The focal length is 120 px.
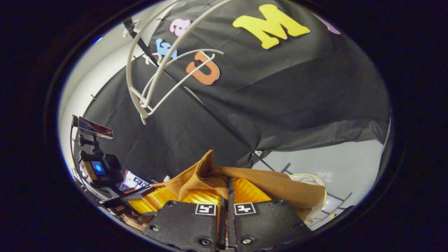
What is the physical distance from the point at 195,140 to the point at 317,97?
1.05 m

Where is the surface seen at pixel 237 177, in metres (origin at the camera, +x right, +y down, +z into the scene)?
(0.015, 0.066, 0.123)

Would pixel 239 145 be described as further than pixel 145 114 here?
Yes

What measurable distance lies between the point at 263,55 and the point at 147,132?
1.23 m

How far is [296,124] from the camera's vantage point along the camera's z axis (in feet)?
2.43

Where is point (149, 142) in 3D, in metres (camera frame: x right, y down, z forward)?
(-0.801, 0.166, 1.001)

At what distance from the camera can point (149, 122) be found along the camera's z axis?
910mm

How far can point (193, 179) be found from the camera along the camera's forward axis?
10.6cm

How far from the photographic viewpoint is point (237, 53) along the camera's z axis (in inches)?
20.67

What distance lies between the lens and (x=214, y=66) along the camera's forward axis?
0.67 m

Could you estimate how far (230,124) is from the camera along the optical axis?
3.305ft

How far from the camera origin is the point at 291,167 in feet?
3.02

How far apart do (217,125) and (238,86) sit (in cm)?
38.8

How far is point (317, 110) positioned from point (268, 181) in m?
0.75

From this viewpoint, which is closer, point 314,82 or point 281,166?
point 314,82

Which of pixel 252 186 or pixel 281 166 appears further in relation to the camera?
pixel 281 166

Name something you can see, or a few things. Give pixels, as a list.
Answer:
- white hangers (155, 78)

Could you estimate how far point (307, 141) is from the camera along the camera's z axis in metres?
0.81
